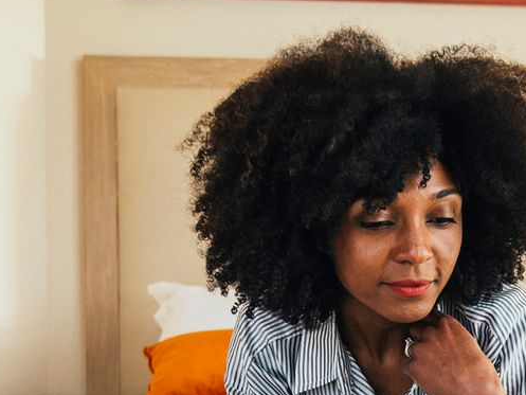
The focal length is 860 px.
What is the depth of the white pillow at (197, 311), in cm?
266.2
